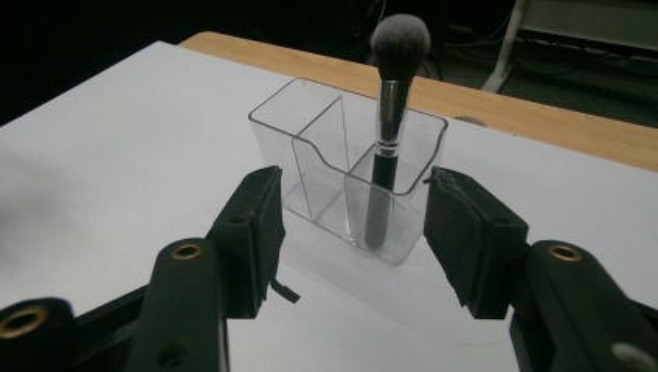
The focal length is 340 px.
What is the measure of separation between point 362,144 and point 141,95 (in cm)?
37.1

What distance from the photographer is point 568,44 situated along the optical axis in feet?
5.593

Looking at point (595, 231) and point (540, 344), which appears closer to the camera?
point (540, 344)

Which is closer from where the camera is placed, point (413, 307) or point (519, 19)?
point (413, 307)

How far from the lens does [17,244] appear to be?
32.0 centimetres

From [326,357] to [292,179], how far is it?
0.129m

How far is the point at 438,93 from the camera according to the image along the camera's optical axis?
1.454 feet

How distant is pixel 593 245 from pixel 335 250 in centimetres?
19.7

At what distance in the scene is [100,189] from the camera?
1.177ft

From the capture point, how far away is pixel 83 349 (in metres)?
0.060

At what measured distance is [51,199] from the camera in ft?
1.170

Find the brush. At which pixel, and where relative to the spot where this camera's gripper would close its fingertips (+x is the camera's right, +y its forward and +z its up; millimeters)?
[390,117], offset (31, 103, 51)

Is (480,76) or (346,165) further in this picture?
(480,76)

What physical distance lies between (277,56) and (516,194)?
426 mm

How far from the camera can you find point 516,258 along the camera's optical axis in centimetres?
7.3

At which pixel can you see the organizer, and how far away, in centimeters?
(309,155), 22.4 centimeters

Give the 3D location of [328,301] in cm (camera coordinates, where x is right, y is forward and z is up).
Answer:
(0.0, 24.9, -8.6)

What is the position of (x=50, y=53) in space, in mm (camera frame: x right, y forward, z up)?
(-732, 882, 349)

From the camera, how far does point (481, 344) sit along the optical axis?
218mm
